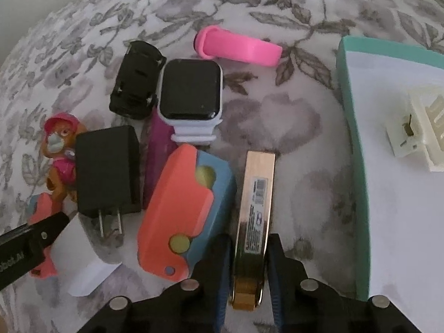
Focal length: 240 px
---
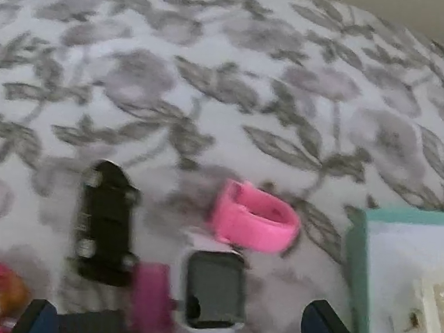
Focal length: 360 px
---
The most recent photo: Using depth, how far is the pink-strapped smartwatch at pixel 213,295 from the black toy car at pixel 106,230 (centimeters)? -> approx. 7.0 cm
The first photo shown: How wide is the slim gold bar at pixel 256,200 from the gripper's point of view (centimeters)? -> approx. 1.6 cm
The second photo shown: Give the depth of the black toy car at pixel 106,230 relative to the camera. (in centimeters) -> approx. 19.4 cm
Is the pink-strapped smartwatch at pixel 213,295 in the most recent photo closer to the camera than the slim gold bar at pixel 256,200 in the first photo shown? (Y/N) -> N
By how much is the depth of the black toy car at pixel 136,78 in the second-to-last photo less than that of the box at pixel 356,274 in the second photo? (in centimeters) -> 4.5 cm
